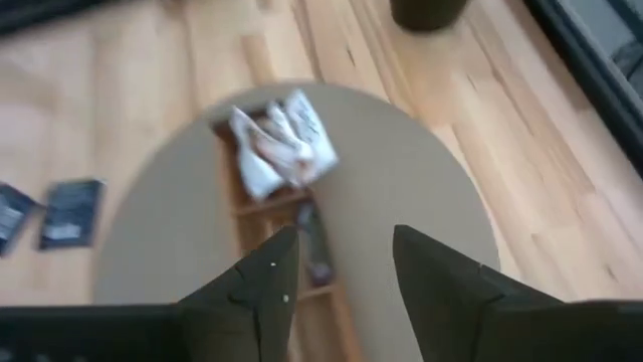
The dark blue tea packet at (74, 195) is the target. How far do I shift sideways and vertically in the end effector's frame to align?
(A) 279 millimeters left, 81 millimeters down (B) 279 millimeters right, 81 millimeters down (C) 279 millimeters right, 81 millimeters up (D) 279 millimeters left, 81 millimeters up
A
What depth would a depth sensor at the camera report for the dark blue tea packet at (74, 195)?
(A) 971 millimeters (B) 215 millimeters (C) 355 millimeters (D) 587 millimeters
C
